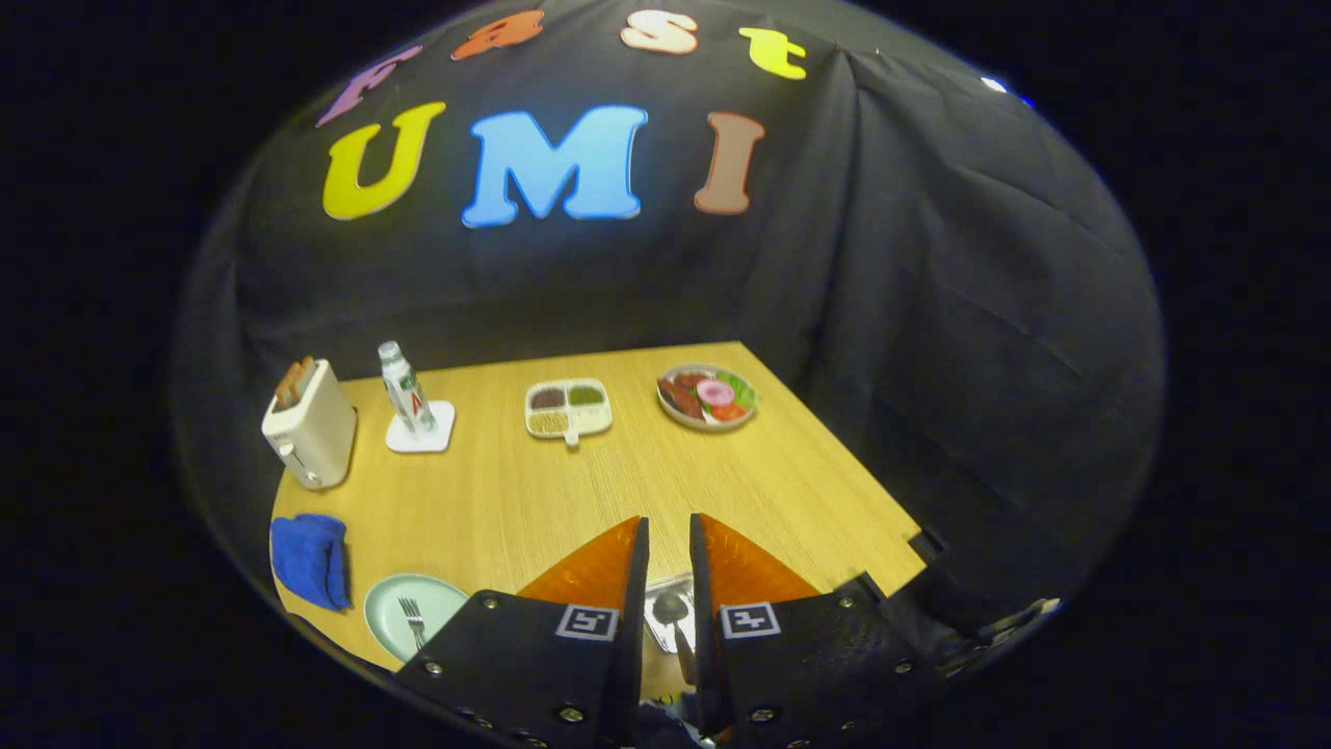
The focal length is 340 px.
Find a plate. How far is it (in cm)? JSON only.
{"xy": [746, 396], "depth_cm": 68.0}
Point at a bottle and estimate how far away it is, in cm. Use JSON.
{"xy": [399, 376], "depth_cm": 38.6}
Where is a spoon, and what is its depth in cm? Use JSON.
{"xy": [668, 607], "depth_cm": 29.6}
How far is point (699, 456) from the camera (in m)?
0.56
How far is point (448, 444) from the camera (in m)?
0.46
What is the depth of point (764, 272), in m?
0.73
